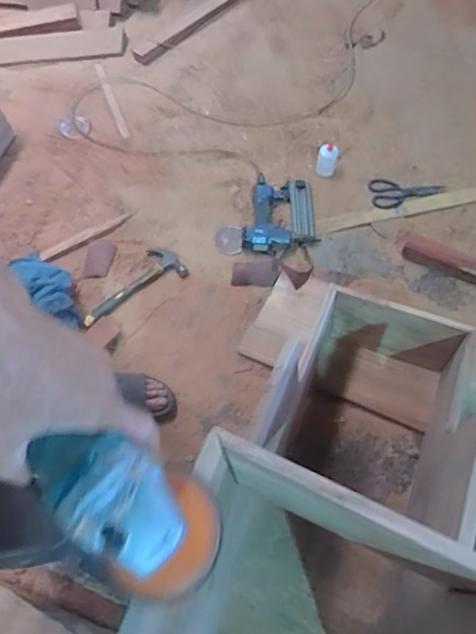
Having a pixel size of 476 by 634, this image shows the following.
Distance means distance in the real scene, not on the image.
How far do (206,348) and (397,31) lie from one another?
1.386 metres

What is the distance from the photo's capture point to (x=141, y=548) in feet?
1.060

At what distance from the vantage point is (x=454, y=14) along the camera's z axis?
5.895 ft

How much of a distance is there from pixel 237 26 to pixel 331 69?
0.441 metres

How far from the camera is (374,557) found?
89.3 centimetres

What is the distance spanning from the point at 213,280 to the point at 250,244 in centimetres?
14.1

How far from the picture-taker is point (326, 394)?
111.4cm

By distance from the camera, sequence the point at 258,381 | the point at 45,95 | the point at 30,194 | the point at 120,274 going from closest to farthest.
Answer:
the point at 258,381, the point at 120,274, the point at 30,194, the point at 45,95

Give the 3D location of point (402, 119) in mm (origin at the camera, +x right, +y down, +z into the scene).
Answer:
(523, -629, 1503)

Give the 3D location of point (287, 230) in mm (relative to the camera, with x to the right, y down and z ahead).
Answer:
(139, -243, 1323)

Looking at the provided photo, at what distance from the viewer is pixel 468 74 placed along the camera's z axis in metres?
1.567

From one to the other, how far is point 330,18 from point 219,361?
1.427 meters

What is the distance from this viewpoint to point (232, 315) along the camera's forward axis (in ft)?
4.045

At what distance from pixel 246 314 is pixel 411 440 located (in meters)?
0.492

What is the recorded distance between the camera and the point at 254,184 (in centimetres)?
143.5

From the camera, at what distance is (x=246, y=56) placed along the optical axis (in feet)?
5.586

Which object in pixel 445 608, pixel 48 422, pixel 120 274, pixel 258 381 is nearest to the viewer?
pixel 48 422

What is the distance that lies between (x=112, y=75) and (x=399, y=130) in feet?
3.359

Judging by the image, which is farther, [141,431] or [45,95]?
[45,95]

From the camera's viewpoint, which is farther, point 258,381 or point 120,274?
point 120,274

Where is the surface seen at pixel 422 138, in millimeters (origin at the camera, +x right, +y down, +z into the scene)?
(569, -551, 1455)

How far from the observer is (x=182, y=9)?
6.193 ft
